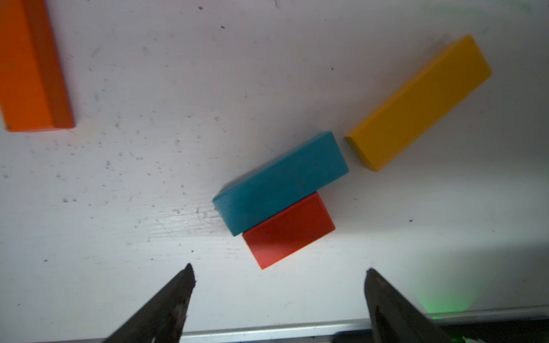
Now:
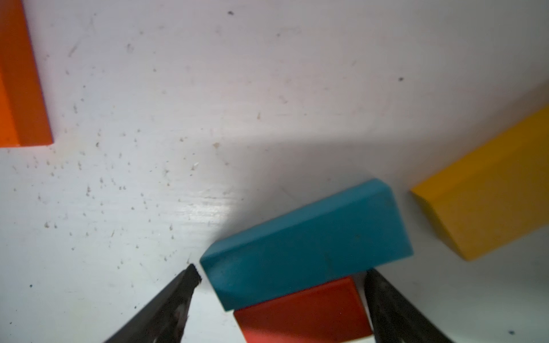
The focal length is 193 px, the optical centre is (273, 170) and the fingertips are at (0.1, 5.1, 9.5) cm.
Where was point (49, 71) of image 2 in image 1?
[72, 68]
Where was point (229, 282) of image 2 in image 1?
[235, 212]
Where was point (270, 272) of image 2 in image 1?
[262, 198]
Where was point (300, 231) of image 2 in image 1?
[280, 166]
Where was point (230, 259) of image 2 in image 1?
[235, 195]
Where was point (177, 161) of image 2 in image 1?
[187, 132]
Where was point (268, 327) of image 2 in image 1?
[267, 239]
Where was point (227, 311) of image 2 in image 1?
[236, 235]
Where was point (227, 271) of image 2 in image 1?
[233, 204]
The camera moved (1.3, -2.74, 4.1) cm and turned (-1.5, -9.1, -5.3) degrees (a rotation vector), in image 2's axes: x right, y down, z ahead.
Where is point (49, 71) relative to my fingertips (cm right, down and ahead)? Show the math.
Match in image 1: (72, 68)
Lens distortion: small
With the camera's turn undone = (72, 68) rotated by (1.5, 9.1, 5.3) degrees = (134, 60)
Disparity in x = 134 - 49 = 85 px
Pixels from centre = 134 - 273 = -139 px
Depth = (focal length · move right - pixels from centre · move ahead) / disparity = (193 · 1.3 - (-139) · 4.1) / 85 = (250.9 - (-569.9)) / 85 = 820.8 / 85 = 9.7 cm
Right of the camera ≈ -11.3 cm
Down from the camera ≈ -4.6 cm
Offset = (right, down, depth) - fingertips = (-11.3, -4.6, 9.7) - (0.1, 5.1, 9.5) = (-11.4, -9.7, 0.2) cm
Would closing now pinch that exact spot? no
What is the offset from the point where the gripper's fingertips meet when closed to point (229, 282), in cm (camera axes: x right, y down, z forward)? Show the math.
Match in image 1: (235, 212)
Lens distortion: small
With the camera's turn undone = (235, 212) rotated by (1.5, 9.1, 5.3) degrees = (263, 204)
Disparity in y = 204 - 282 = -78 px
Pixels from centre = 204 - 170 = 34 px
Depth = (focal length · move down - pixels from centre · move ahead) / disparity = (193 · (-2.74) - 34 · 4.1) / (-78) = (-528.82 - 139.4) / (-78) = -668.22 / (-78) = 8.6 cm
Right of the camera ≈ -2.0 cm
Down from the camera ≈ 4.6 cm
Offset = (right, down, depth) - fingertips = (-2.0, 4.6, 8.6) - (0.1, 5.1, 9.5) = (-2.1, -0.5, -0.9) cm
Would closing now pinch that exact spot? maybe
